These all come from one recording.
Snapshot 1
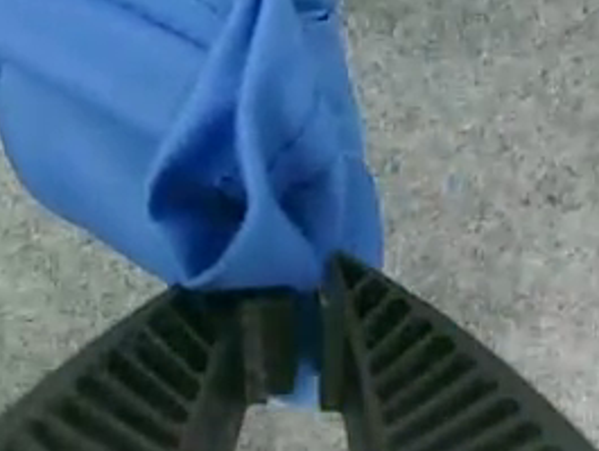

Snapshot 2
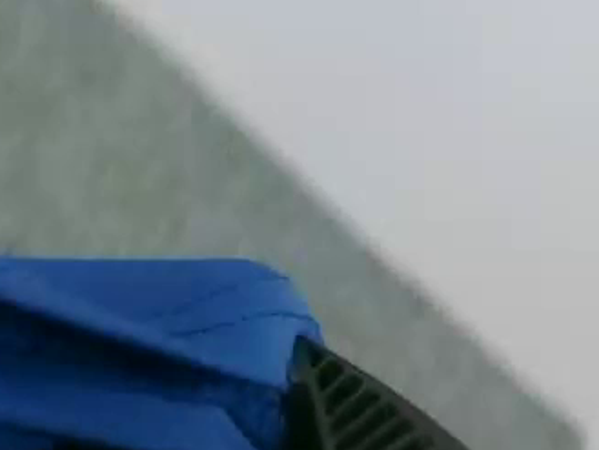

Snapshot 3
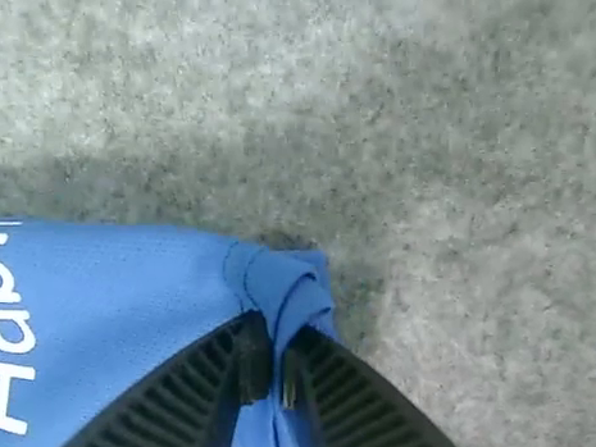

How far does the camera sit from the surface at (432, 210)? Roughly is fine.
164 mm
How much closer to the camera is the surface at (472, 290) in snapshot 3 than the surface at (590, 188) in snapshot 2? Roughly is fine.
293 mm
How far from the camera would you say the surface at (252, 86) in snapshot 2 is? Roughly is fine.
457 mm
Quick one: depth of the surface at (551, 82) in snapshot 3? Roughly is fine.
155 mm
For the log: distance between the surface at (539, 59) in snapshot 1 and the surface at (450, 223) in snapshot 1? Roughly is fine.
52 mm
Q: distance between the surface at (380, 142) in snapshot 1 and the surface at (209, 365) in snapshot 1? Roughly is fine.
174 mm
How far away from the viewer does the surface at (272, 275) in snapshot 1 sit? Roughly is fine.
130 mm
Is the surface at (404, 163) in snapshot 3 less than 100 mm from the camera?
no
